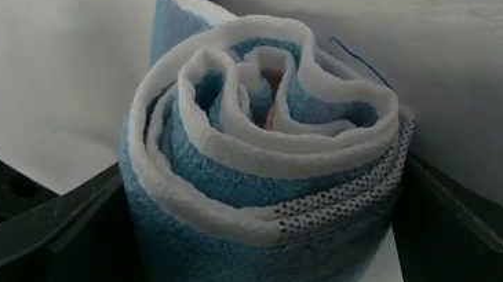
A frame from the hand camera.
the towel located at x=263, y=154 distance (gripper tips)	0.05 m.
